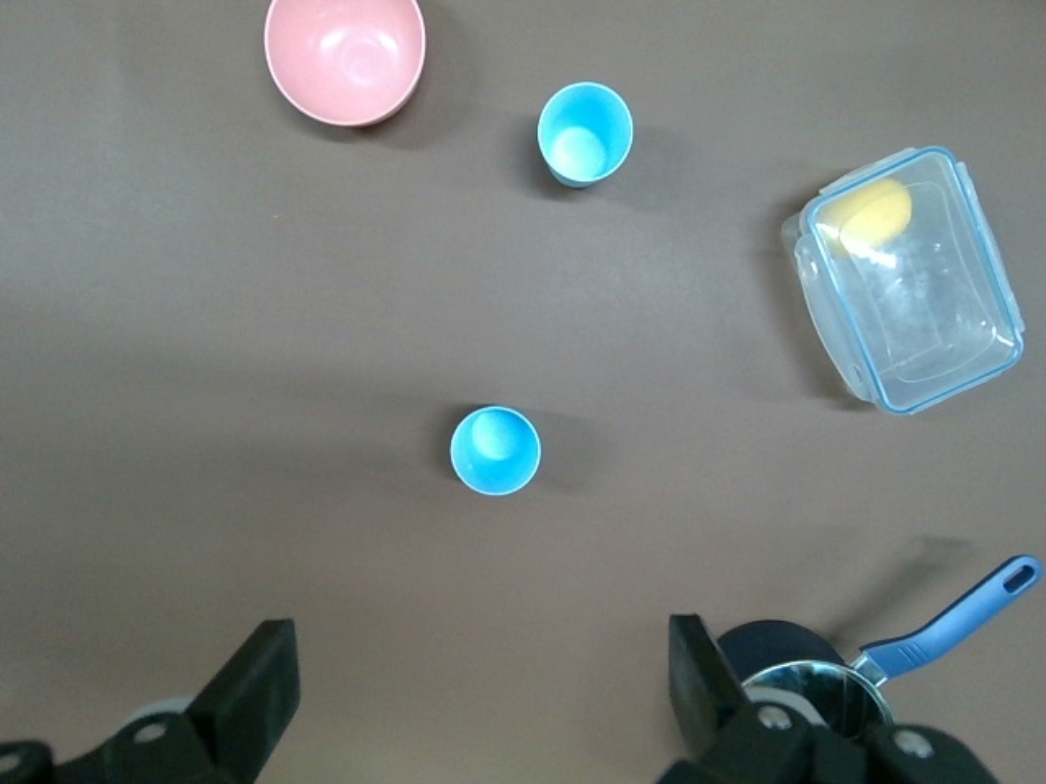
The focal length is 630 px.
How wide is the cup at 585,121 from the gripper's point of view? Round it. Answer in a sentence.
The cup at 585,121 is approximately 8 cm in width.
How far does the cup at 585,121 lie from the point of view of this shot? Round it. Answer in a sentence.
In this image, the depth of the cup at 585,121 is roughly 57 cm.
